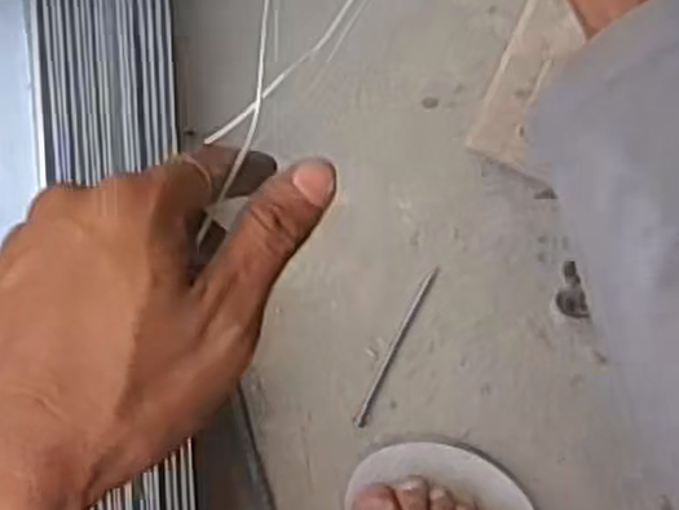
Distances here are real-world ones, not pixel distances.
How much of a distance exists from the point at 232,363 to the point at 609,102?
18.0cm

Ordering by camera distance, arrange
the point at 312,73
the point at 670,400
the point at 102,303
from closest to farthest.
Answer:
1. the point at 102,303
2. the point at 670,400
3. the point at 312,73

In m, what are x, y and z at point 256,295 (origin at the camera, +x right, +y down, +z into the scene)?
(-0.024, 0.012, 0.277)

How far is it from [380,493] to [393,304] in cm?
10.7

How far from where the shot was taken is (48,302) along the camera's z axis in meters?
0.26

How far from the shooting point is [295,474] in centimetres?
56.3

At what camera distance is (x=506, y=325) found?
570mm

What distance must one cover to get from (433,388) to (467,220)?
0.10 m

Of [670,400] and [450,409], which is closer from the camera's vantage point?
[670,400]

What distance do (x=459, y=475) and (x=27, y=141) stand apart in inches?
11.88

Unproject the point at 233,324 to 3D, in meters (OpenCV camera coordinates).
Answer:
(-0.030, 0.019, 0.269)

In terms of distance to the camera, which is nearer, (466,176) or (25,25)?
(25,25)

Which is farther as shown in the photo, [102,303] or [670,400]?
[670,400]

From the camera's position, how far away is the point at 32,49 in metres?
0.45

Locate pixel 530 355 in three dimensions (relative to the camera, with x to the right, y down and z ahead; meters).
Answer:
(0.114, 0.060, 0.574)

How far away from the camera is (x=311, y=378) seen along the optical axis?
1.838 feet

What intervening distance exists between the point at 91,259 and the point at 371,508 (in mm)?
322

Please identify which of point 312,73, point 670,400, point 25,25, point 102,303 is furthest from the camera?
point 312,73

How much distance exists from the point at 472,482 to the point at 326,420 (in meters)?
0.09

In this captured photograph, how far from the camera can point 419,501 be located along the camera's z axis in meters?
0.55

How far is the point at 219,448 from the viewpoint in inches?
21.59

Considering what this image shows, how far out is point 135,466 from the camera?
0.845 feet

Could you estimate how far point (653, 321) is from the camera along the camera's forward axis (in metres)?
0.36
